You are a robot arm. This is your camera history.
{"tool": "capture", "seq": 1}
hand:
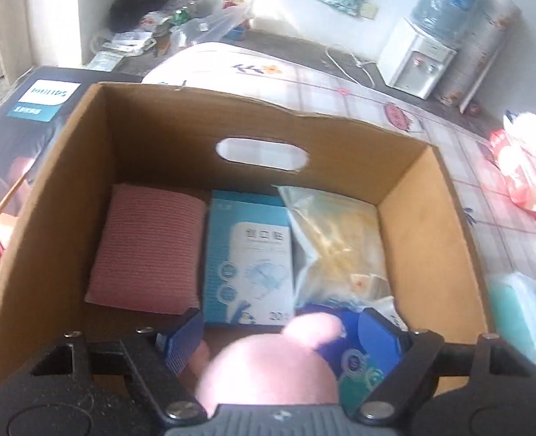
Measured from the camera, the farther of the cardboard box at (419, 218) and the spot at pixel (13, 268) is the cardboard box at (419, 218).
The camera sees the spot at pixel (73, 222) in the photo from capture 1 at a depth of 19.7 centimetres.
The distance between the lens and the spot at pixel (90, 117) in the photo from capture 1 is 20.3 centimetres.
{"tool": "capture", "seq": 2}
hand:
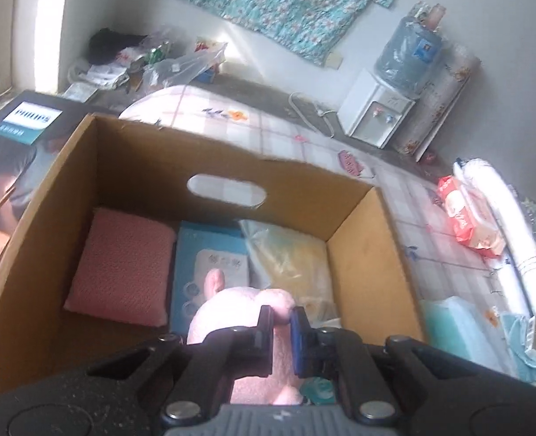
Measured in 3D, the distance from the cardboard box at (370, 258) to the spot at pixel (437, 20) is 160.9 centimetres.
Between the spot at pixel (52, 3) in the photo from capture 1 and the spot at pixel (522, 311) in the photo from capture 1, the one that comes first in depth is the spot at pixel (522, 311) in the photo from capture 1.
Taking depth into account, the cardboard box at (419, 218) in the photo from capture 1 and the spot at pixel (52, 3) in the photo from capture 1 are 145.4 centimetres apart.
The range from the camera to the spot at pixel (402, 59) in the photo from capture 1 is 143.4 centimetres.
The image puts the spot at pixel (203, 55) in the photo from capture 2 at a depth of 146.8 centimetres.
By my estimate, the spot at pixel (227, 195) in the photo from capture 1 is 31.1 centimetres from the camera.
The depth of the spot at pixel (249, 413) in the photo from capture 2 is 5.7 centimetres.
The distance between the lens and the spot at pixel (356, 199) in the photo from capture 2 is 33.4 centimetres.
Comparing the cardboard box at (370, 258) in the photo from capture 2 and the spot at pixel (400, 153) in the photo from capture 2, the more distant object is the spot at pixel (400, 153) in the photo from capture 2.
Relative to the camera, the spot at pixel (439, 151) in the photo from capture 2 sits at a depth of 201.3 centimetres.
